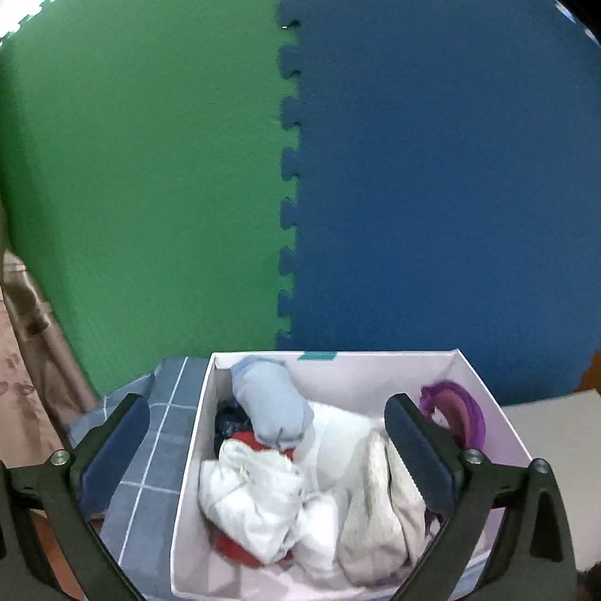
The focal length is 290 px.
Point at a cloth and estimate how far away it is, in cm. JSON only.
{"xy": [275, 407], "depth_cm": 22.0}
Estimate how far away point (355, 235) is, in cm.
38.6
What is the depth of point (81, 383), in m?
0.53
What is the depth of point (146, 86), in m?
0.28
